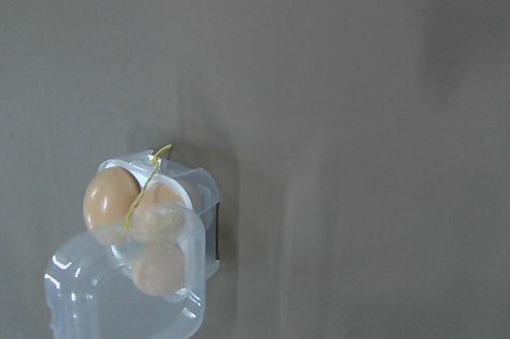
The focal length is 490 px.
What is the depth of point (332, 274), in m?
0.33
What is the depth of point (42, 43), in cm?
47.2
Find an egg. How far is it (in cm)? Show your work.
Location: (159, 262)
Edges: (157, 242), (157, 295)
Apparent span = 295 − 242 = 53 px
Real span ≈ 3.4 cm
Depth = focal length × real span ÷ apparent span = 490 × 3.4 ÷ 53 = 31.4 cm
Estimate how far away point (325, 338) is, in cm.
34.9
